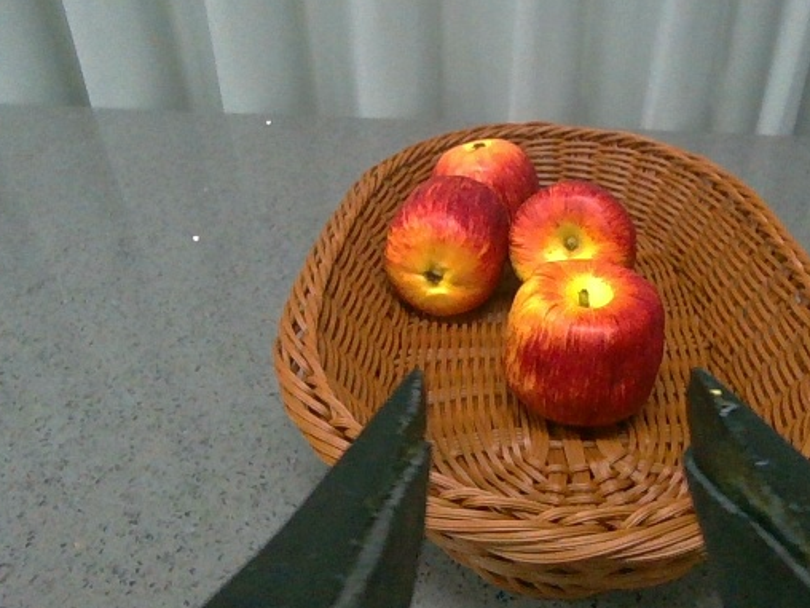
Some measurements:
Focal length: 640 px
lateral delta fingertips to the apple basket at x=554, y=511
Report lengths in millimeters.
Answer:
Around 10mm right.
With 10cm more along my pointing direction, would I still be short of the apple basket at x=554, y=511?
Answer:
Nope
